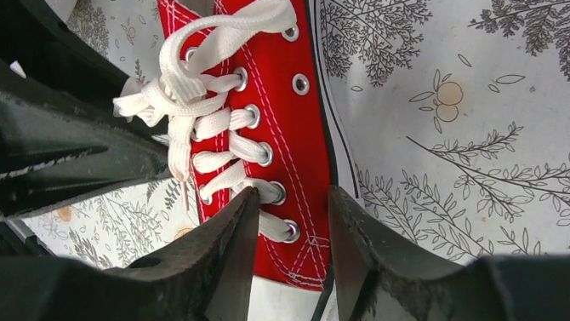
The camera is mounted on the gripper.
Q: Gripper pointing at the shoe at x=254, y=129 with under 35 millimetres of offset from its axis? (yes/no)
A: Yes
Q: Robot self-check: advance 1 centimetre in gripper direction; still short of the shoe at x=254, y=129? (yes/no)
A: Yes
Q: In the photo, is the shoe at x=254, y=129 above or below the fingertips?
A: Above
